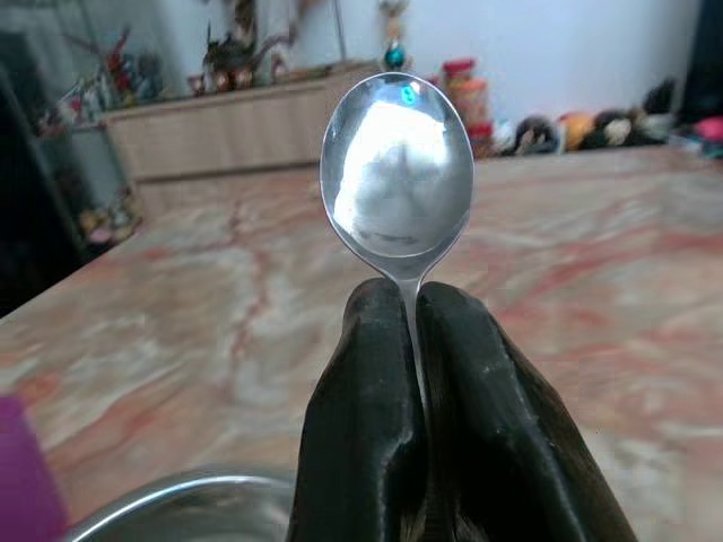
- pixel column 208, row 400 range from camera: 321 mm
- closer: pixel column 538, row 297 or pixel column 219, row 61: Pixel column 538, row 297
- depth at pixel column 589, row 138: 1198 mm
